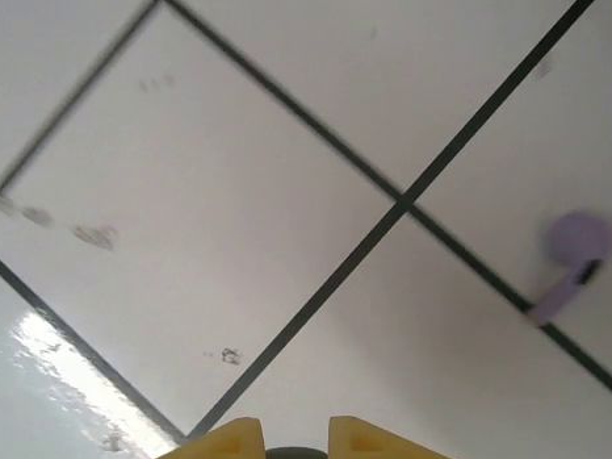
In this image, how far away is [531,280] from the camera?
0.501 feet

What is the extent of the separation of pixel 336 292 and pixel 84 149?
0.091 meters

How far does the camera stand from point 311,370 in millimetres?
155

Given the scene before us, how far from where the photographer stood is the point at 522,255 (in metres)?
0.153

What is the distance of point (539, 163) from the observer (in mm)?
155

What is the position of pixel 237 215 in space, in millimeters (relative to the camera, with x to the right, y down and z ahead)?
(-21, -4, 159)

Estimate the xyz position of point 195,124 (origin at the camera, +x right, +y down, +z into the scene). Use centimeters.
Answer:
(-3.4, -3.2, 16.1)

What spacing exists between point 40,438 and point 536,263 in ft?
0.533

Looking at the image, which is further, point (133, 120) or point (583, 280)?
point (133, 120)

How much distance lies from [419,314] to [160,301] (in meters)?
0.079

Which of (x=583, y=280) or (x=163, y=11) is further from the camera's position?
(x=163, y=11)

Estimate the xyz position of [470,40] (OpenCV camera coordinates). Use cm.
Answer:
(4.9, -5.6, 15.8)

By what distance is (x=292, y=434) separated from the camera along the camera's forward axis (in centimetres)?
15.4

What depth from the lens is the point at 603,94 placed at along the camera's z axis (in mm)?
155

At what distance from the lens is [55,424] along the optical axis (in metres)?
0.158

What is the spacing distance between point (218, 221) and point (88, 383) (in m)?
0.066

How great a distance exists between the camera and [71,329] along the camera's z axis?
16.0cm

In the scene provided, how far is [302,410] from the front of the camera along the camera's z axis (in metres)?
0.154

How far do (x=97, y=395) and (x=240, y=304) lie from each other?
2.14 inches

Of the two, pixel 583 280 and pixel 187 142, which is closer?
pixel 583 280

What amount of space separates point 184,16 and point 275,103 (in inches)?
1.57
